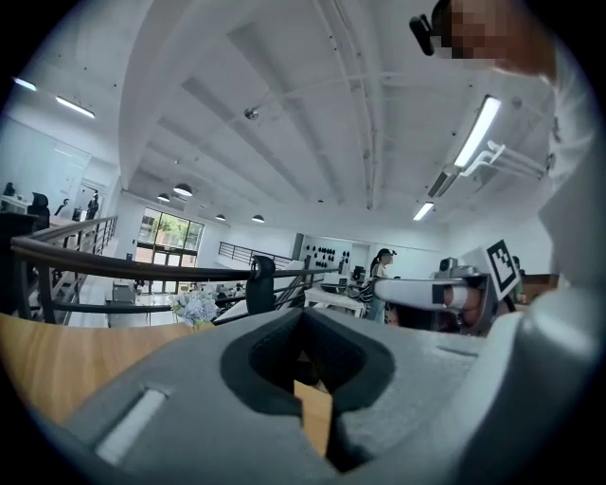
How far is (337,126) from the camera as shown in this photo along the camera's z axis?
2285 mm

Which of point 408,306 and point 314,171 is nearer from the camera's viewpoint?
point 408,306

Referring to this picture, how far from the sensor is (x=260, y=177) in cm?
483.7

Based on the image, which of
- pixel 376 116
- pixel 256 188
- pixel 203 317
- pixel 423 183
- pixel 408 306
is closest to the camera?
pixel 408 306

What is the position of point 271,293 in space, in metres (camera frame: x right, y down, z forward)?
(-0.270, 0.468, 1.194)

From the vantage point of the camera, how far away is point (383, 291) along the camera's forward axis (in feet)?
0.432

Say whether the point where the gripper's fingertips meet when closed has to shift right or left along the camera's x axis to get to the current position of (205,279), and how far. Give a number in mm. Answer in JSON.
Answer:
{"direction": "left", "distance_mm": 609}

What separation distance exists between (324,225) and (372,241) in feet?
6.660

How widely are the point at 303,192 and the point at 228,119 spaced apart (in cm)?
373.5

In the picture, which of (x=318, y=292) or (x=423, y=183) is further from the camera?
(x=423, y=183)

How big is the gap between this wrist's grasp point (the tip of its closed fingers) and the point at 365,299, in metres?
2.051

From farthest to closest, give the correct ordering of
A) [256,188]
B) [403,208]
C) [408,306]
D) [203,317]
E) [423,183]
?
[256,188] > [403,208] > [423,183] > [203,317] > [408,306]

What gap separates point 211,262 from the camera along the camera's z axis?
22.954ft

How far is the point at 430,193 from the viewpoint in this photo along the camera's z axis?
7.435ft

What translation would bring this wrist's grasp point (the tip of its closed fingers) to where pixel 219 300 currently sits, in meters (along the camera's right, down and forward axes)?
(-0.601, 0.384, 0.786)

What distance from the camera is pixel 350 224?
18.169ft

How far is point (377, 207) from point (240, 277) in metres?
5.539

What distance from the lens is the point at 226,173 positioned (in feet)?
15.077

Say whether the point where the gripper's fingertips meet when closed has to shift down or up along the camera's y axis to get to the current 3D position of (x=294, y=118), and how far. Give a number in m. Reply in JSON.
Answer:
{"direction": "up", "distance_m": 2.312}

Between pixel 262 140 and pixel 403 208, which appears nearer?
pixel 262 140

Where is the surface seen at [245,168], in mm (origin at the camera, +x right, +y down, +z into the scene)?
(-1883, -2390, 4313)

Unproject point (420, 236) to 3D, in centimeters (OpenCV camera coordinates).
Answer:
(435.8, -12.4, 439.5)

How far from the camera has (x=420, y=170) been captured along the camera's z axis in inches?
97.56

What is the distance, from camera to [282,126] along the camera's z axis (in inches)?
102.27

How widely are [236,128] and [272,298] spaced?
3.603 m

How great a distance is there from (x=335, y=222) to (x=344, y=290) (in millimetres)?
4139

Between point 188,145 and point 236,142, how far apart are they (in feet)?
5.037
